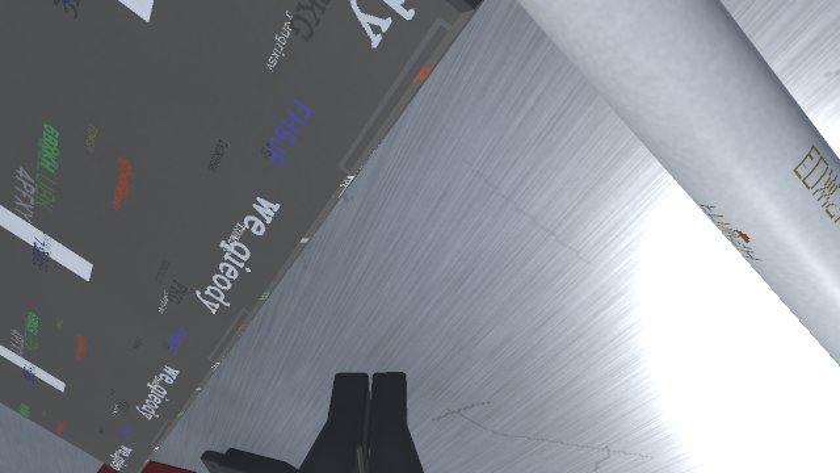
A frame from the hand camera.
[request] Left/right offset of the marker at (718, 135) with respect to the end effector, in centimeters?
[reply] right by 4.2
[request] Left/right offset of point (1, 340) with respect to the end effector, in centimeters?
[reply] left by 9.4
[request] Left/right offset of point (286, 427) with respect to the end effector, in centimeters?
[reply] left by 3.0
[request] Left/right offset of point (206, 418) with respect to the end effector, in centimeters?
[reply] left by 6.0
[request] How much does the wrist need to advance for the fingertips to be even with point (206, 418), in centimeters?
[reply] 3.4
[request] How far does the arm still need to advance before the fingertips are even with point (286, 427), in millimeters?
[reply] 23
